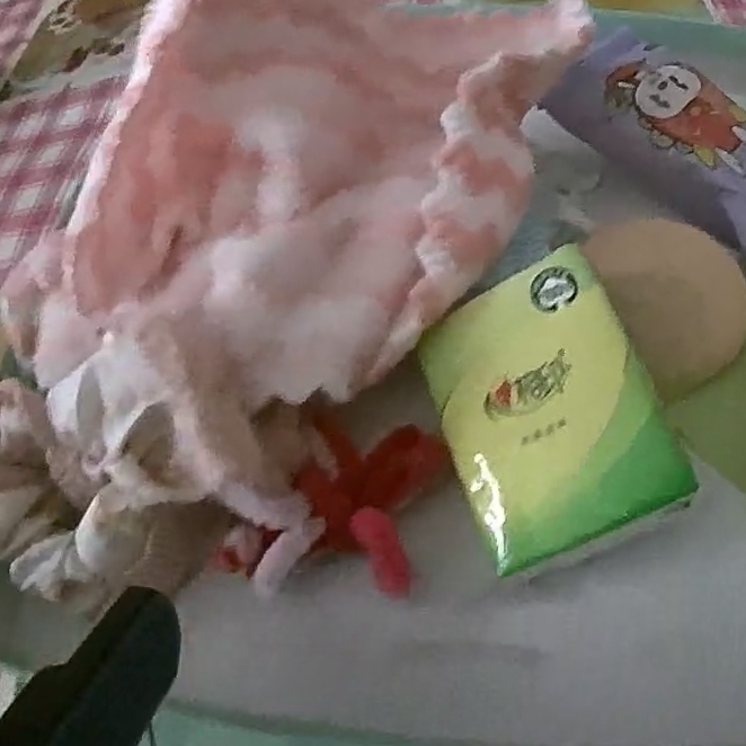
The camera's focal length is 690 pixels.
1. If you edit the photo so the tan sponge and the red hair clip trade places, would the tan sponge then be on the left or right of the red hair clip?
Left
2. If a tool sweeps the purple packet seen at x=686, y=138 rightward in the camera image, does the purple packet seen at x=686, y=138 get closer to the red hair clip?
No
3. Suppose the green tissue pack is rotated so it points at the tan sponge. Does it then point left or right in the camera's view?
Right
4. After a pan to centre the green tissue pack that stops halfway, on which side of centre does the green tissue pack remain, right or left?
Right
